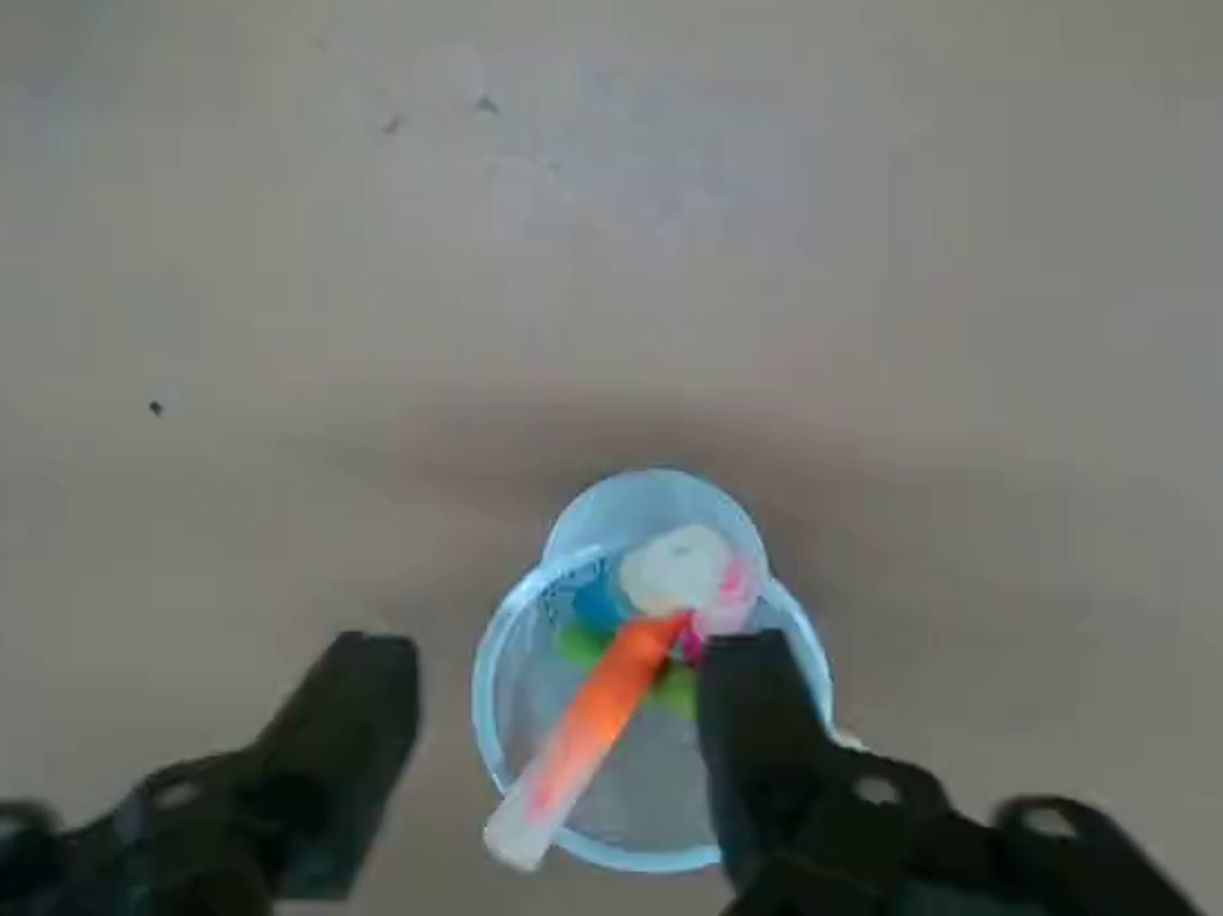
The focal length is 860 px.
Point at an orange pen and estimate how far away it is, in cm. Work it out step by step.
Location: (534, 805)
Edges: (563, 715), (611, 746)
Size in the image = √((611 - 563)² + (746 - 715)²) = 57 px
Actual size ≈ 1.5 cm
Depth = focal length × actual size / size in the image = 860 × 1.5 / 57 = 22.6 cm
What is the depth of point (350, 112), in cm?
29.5
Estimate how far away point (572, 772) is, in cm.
21.4
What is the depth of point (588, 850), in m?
0.213
